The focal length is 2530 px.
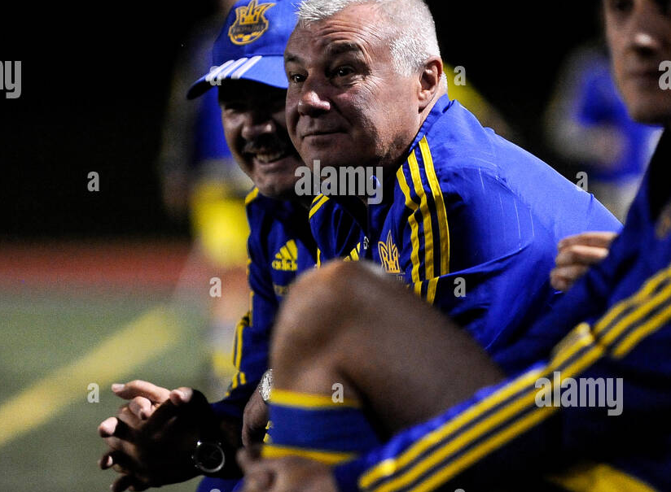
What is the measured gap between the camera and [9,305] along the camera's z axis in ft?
78.1

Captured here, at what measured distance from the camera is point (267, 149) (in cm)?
671

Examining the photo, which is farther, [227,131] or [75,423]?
[75,423]

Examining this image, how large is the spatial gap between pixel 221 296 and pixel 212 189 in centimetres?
80

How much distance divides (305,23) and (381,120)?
0.32 m

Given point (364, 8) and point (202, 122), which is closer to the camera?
point (364, 8)

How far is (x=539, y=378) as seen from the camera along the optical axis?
4.03 m

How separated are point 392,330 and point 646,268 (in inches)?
19.2

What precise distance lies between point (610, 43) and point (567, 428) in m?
0.72

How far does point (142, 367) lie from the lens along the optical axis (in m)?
17.2

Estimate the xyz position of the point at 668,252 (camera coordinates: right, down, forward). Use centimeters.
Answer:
(52, 1, 398)

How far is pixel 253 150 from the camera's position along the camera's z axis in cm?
677

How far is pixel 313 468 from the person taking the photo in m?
4.23

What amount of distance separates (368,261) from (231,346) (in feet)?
31.9

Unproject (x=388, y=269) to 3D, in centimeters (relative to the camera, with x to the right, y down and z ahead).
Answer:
(12, 5, 576)

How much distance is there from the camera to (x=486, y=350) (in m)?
5.23

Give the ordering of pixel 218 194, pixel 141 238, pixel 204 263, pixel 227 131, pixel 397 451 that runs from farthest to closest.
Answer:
pixel 141 238, pixel 204 263, pixel 218 194, pixel 227 131, pixel 397 451

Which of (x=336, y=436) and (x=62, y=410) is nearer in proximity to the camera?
(x=336, y=436)

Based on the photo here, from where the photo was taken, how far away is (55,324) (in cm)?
2131

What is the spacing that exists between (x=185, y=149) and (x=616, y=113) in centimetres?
326

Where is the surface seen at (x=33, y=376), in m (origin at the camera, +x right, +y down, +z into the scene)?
(-1.98, 0.86, 16.57)

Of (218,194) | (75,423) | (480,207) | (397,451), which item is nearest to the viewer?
(397,451)

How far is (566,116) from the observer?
20.8m
